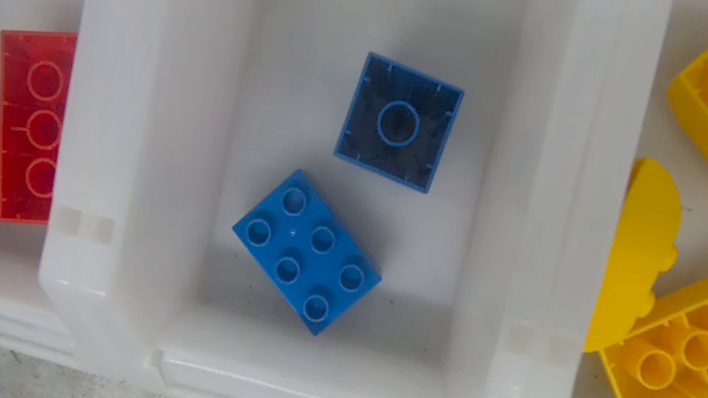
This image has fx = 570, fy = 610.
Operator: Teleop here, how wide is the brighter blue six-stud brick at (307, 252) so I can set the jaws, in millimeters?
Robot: 31 millimeters
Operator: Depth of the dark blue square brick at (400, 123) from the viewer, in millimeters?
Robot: 183 millimeters
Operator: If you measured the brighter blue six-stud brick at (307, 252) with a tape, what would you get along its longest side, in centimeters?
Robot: 4.8 centimeters
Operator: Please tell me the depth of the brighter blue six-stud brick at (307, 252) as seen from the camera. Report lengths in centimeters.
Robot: 20.5 centimeters
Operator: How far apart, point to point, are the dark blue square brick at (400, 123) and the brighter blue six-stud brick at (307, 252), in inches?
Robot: 2.2 inches
